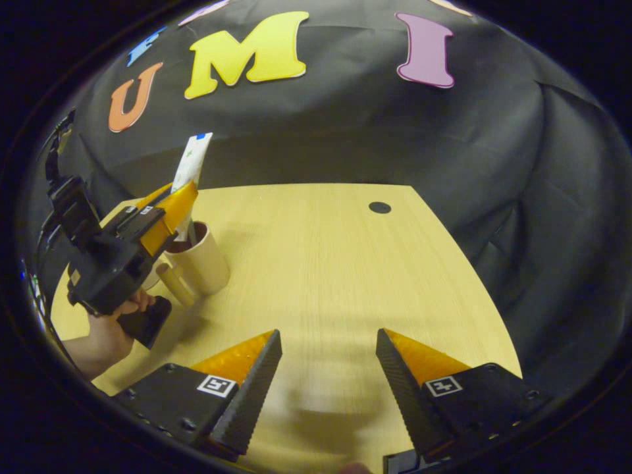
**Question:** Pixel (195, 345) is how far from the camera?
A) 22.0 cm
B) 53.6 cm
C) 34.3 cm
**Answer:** A)

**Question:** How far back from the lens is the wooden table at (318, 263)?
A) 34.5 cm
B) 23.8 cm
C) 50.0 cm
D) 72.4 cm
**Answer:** A)

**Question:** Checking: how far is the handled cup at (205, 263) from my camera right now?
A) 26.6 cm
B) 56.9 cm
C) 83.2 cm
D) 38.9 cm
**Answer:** A)

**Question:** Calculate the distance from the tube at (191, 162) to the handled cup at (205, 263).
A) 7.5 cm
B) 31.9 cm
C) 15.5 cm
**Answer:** C)

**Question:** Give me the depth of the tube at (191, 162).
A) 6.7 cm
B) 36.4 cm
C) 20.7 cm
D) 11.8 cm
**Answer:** C)

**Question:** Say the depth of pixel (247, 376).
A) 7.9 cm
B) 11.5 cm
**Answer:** A)

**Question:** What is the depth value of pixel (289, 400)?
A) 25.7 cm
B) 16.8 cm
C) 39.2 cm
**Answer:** B)

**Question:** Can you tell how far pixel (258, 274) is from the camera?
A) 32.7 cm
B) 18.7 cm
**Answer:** A)

